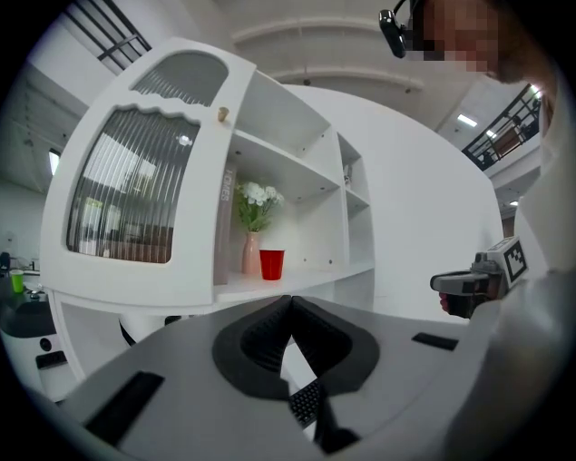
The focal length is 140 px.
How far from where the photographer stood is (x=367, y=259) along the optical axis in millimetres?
614

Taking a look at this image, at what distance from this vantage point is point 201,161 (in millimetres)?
183

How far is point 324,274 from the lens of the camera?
0.40m

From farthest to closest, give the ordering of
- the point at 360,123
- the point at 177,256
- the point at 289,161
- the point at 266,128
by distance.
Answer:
1. the point at 360,123
2. the point at 266,128
3. the point at 289,161
4. the point at 177,256

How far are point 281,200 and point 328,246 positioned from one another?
23.6 centimetres

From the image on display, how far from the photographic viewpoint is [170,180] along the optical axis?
0.527 ft

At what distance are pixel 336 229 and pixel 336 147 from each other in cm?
34.6

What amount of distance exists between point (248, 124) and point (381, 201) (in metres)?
0.84

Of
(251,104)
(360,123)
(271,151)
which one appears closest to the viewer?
(271,151)

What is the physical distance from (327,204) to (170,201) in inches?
18.58

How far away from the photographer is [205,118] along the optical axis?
18.3cm

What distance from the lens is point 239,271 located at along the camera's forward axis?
43.4 cm

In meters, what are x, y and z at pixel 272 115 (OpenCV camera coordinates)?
(-0.065, -0.479, 0.469)

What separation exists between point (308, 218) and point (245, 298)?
0.43m

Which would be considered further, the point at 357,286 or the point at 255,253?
the point at 357,286

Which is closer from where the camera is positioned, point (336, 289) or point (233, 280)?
point (233, 280)

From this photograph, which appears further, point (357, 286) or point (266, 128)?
point (357, 286)

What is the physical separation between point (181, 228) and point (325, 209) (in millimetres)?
460

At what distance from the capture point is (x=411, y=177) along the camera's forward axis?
67.3 cm

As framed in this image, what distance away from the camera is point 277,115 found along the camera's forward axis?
470mm

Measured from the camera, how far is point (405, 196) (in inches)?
26.71

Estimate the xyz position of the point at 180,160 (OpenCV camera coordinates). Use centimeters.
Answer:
(-16.9, -11.0, 16.8)

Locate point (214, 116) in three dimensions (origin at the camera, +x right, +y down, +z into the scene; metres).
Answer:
(-0.138, -0.213, 0.193)
